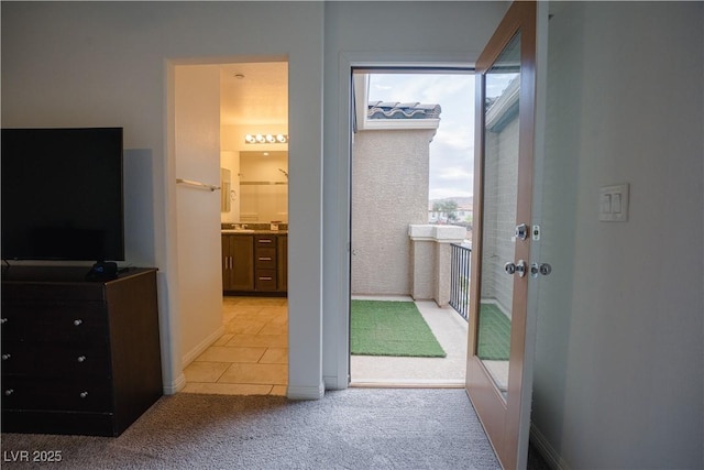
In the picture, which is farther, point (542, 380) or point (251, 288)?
point (251, 288)

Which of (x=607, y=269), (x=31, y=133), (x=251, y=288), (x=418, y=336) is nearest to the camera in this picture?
(x=607, y=269)

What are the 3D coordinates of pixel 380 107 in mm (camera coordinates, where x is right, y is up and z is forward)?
(394, 1792, 4457)

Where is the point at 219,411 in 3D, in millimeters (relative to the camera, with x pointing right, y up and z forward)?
(-771, -1024, 1847)

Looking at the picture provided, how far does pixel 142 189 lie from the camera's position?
1.94 meters

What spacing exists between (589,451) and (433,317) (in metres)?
2.36

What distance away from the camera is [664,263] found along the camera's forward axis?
3.05 feet

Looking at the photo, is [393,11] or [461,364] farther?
[461,364]

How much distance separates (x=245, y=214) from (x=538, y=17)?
174 inches

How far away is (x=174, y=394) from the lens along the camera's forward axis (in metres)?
2.02

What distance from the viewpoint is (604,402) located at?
44.9 inches

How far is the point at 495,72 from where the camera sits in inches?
65.1

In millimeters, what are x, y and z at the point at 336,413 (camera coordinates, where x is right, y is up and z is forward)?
(-91, -1022, 1819)

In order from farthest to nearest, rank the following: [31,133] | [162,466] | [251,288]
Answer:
[251,288], [31,133], [162,466]

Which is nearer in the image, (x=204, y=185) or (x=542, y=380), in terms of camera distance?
(x=542, y=380)

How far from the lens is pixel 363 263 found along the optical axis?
4.43m

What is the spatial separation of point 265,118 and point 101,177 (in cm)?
304

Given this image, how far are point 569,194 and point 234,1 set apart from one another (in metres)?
2.10

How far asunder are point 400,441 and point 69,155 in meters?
2.31

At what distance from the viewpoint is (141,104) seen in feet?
6.30

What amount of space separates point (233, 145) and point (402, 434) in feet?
14.6

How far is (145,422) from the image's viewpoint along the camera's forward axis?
1738 millimetres

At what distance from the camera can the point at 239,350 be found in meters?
2.68
